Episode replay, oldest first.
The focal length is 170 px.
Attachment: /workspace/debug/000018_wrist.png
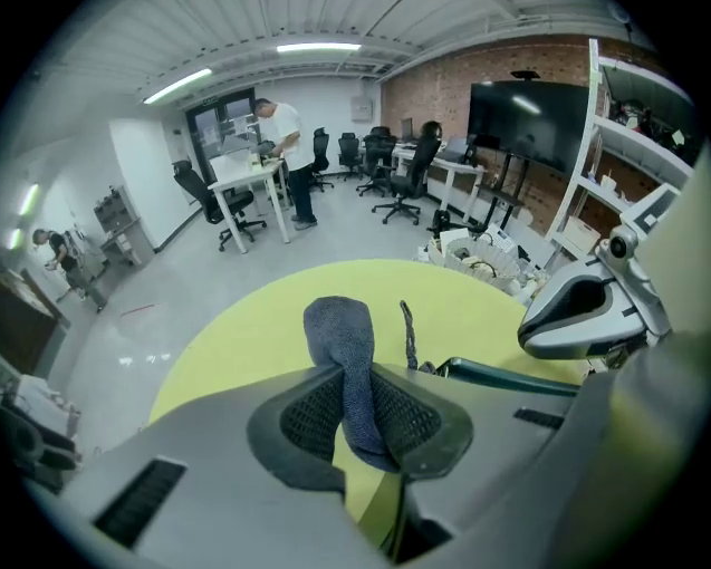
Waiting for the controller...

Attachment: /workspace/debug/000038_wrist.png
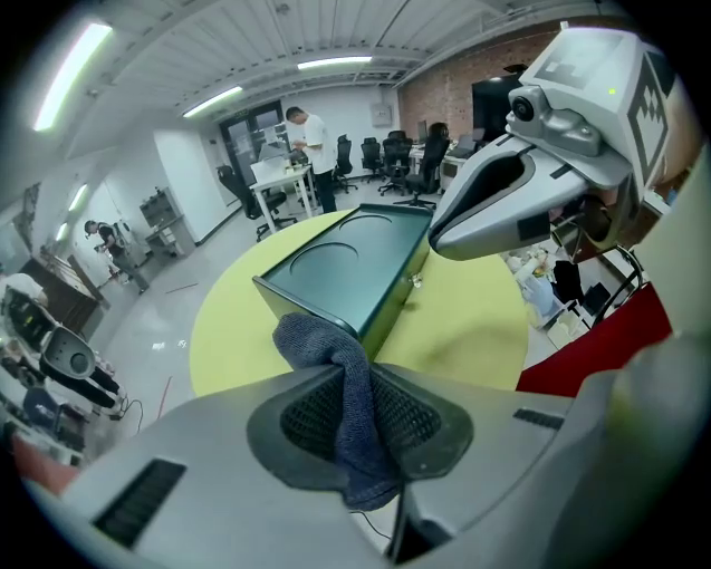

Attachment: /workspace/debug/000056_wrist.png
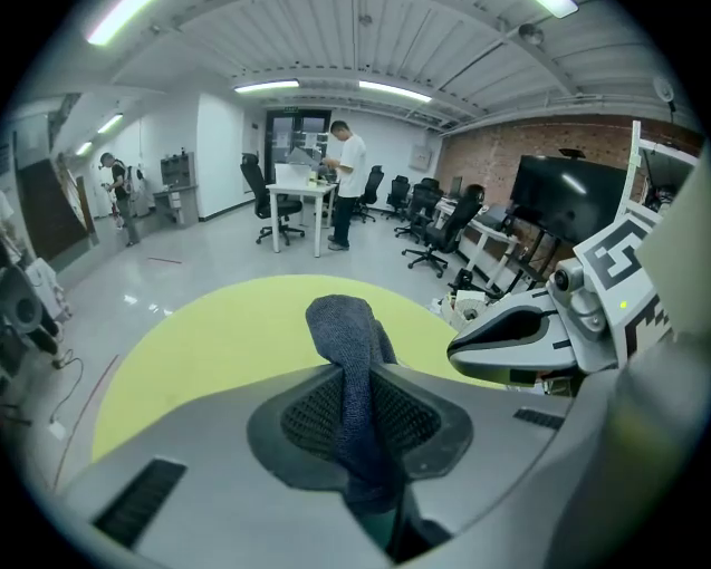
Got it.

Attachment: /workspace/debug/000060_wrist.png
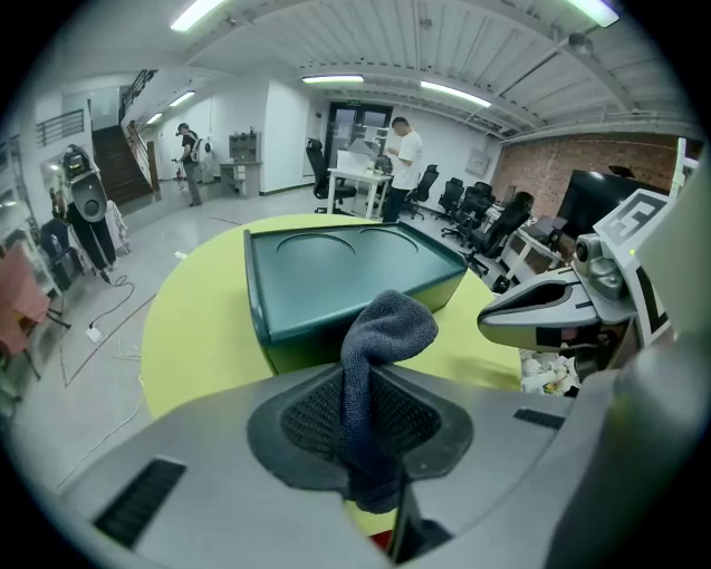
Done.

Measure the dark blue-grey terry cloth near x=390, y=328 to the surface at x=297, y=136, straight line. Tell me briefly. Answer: Just about 4.98 m.
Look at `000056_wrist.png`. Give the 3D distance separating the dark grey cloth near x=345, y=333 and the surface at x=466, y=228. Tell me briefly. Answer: 3.65 m
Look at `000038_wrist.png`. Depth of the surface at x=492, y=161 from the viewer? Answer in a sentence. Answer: That's 0.09 m.
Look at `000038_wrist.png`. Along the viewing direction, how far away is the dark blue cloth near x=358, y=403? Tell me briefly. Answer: 0.09 m.
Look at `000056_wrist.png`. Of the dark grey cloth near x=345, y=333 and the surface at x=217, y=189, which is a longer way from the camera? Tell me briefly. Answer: the surface at x=217, y=189
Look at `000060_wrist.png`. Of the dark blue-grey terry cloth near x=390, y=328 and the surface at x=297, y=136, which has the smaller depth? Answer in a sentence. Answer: The dark blue-grey terry cloth near x=390, y=328 is nearer.
